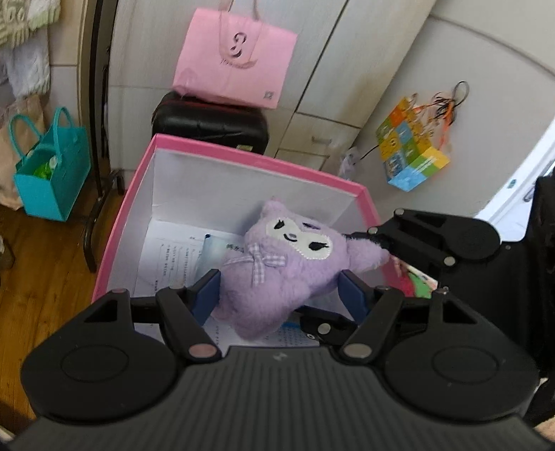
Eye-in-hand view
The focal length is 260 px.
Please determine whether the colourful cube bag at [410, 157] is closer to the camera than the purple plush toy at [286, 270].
No
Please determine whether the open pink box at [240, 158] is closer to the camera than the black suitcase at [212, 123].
Yes
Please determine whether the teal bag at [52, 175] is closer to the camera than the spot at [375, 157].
Yes
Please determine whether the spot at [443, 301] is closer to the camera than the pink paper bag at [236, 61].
Yes
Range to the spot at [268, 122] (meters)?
0.984 m
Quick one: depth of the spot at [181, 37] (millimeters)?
625 mm
